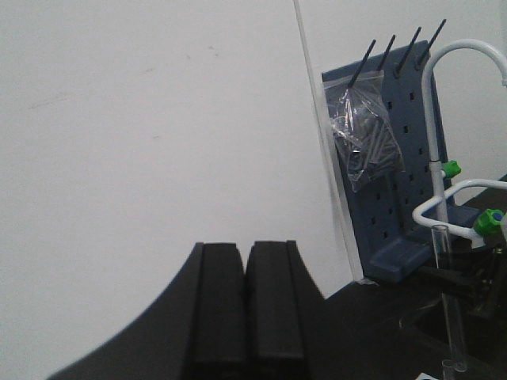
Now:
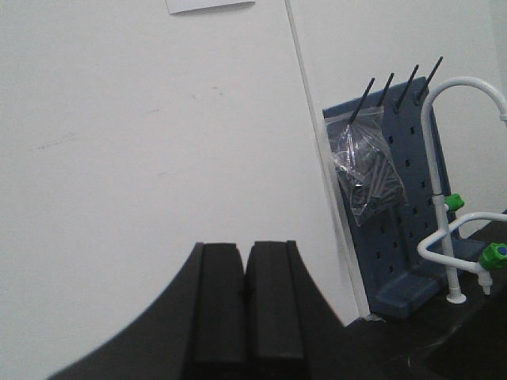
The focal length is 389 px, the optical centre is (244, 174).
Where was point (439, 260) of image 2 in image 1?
[433, 225]
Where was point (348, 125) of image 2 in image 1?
[347, 89]
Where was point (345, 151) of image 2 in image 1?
[344, 116]
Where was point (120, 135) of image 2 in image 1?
[112, 98]
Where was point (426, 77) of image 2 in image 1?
[428, 41]
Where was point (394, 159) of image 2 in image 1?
[393, 125]
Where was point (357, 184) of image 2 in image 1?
[355, 149]
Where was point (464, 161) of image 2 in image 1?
[463, 128]
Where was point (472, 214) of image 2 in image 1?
[468, 181]
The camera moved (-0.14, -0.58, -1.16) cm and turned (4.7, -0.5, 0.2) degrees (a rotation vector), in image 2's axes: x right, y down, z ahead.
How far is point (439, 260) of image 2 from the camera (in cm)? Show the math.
In image 1: (433, 225)
Lens distortion: small
Without the rotation = (433, 225) rotated by (-4.7, 0.5, -0.2) degrees = (440, 257)
Parallax in y = 257 - 260 = -3 px, too small to triangulate
Depth by eye: about 86.2 cm
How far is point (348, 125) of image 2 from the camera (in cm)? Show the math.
In image 1: (347, 89)
Lens distortion: small
Without the rotation = (347, 89) rotated by (-4.7, 0.5, -0.2) degrees = (349, 121)
Parallax in y = 121 - 125 = -4 px, too small to triangulate
Depth by eye: about 97.4 cm
